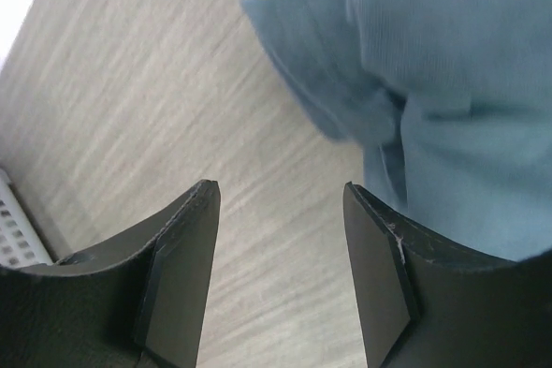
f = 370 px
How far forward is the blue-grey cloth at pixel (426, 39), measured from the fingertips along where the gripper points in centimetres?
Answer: roughly 3.8 cm
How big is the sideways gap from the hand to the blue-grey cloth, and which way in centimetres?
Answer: right by 5.6 cm
